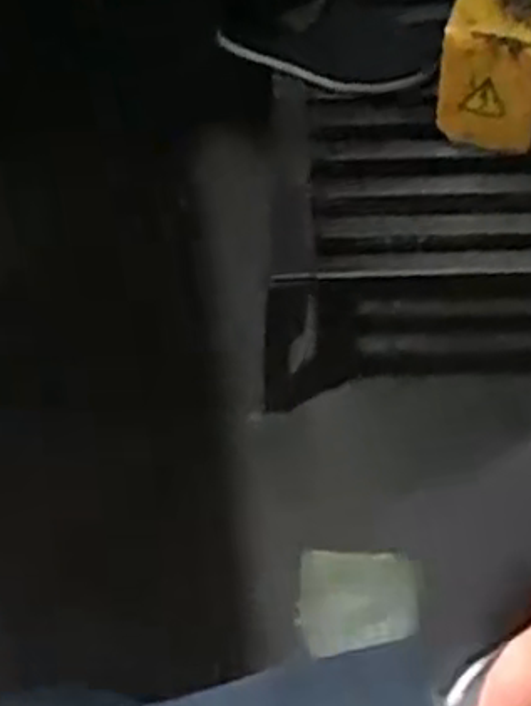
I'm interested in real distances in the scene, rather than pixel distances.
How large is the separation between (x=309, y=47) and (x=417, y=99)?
6.00 inches

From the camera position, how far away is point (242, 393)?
4.234 feet

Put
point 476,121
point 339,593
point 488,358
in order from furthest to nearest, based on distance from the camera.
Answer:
point 488,358
point 476,121
point 339,593

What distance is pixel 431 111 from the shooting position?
1217mm

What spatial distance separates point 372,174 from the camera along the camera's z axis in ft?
3.893

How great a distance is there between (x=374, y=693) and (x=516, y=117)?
0.844 meters

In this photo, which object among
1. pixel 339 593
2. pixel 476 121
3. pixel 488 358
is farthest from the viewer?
pixel 488 358

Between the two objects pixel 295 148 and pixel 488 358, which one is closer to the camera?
pixel 295 148

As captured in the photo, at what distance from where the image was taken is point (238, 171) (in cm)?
118.3

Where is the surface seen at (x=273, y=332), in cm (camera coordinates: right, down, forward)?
(0.8, -2.4, 119.5)

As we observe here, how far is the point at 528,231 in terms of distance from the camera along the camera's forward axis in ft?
3.675

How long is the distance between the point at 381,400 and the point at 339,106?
369 mm

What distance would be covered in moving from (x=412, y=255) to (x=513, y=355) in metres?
0.279

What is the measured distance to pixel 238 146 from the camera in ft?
3.883

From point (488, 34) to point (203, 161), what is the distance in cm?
32.9

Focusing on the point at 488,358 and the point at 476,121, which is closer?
the point at 476,121

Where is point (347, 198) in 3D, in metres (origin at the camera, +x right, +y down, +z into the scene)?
(0.090, -0.173, 1.176)

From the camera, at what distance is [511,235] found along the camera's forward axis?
1.097 meters

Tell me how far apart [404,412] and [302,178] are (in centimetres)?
34.4

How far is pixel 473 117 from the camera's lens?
1.149 metres

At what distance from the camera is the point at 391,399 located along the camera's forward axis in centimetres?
133.5

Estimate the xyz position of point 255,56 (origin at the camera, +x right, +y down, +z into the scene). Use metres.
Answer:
(-0.013, -0.350, 1.233)
